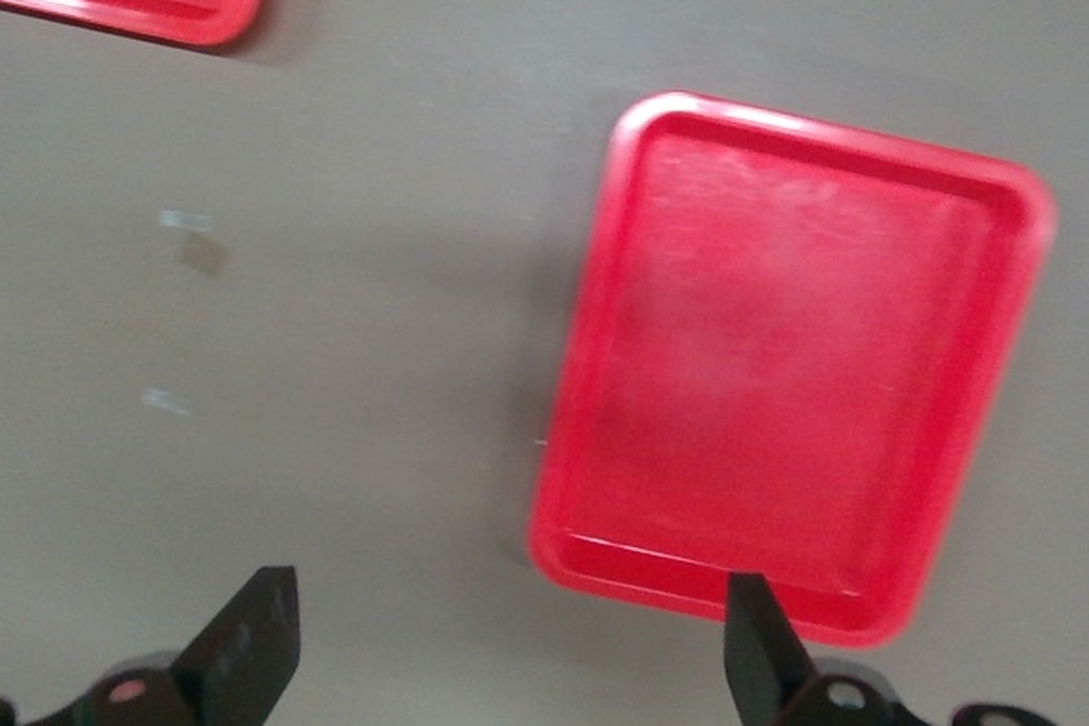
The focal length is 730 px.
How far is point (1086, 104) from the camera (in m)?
0.437
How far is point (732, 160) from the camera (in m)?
0.456
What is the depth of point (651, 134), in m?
0.441
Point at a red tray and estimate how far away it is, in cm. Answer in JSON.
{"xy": [807, 290], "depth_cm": 47.2}
